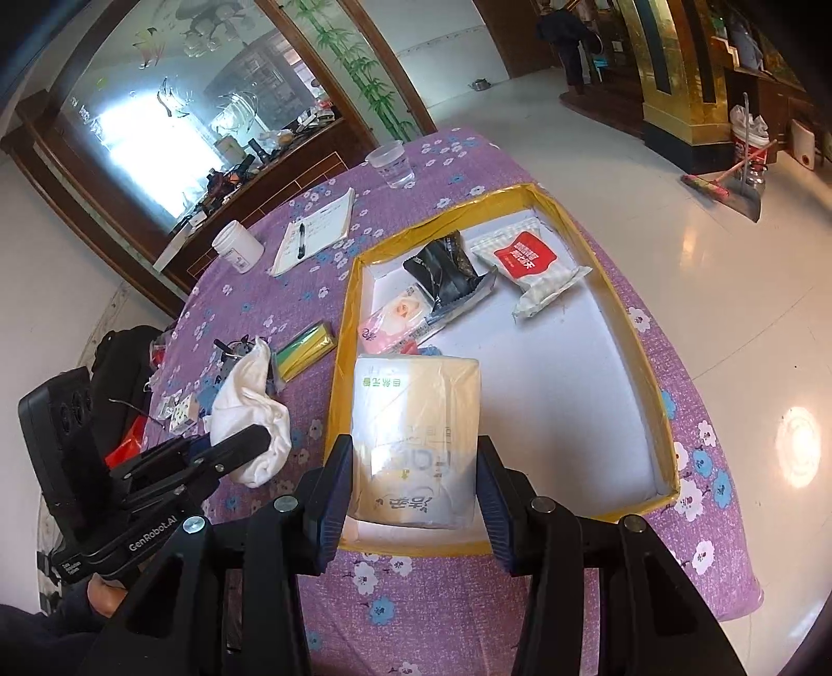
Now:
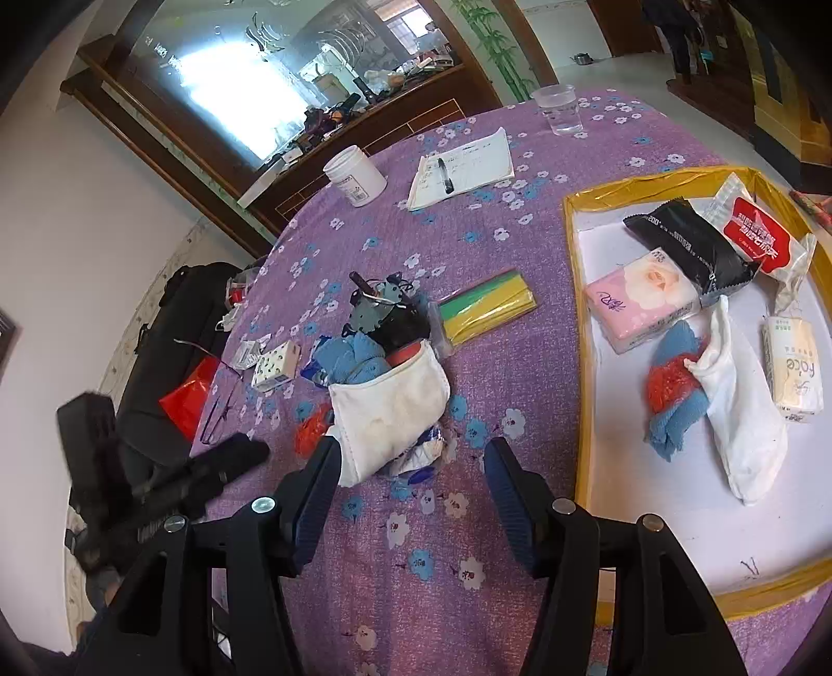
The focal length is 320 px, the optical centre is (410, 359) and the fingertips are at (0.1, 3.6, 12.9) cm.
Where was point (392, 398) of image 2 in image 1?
[237, 422]
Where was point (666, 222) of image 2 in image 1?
[425, 260]
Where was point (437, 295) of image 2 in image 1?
[278, 346]
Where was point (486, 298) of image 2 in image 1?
[302, 345]
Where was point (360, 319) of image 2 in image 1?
[226, 372]
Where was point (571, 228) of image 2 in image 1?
[357, 281]
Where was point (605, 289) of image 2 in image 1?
[366, 326]
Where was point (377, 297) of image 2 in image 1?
[234, 355]
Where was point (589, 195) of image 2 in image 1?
[374, 251]
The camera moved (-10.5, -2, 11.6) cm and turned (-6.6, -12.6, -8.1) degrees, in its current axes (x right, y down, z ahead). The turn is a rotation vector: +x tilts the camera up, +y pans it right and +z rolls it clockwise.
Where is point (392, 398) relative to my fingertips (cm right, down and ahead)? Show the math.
In image 1: (237, 422)
Lens distortion: too large to triangulate
Estimated depth ≈ 22.1 cm
Right of the camera = (x - centre x) · depth / focal length = (392 - 410) · 22.1 / 320 = -1.2 cm
Down from the camera = (y - centre y) · depth / focal length = (398 - 359) · 22.1 / 320 = 2.7 cm
From the fingertips = (right, down, depth) - fingertips = (-1.2, 2.7, 22.1) - (0.1, 3.6, 12.9) = (-1.3, -0.9, 9.2) cm
If I closed now, would that point be between the fingertips? no
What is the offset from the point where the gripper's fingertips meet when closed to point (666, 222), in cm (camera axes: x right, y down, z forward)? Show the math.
In image 1: (425, 260)
Lens distortion: too large to triangulate
Estimated depth ≈ 17.3 cm
Right of the camera ≈ 20.1 cm
Down from the camera ≈ -10.7 cm
From the fingertips = (right, down, depth) - fingertips = (20.1, -10.7, 17.3) - (0.1, 3.6, 12.9) = (20.0, -14.3, 4.4) cm
If I closed now, would that point be between the fingertips? no
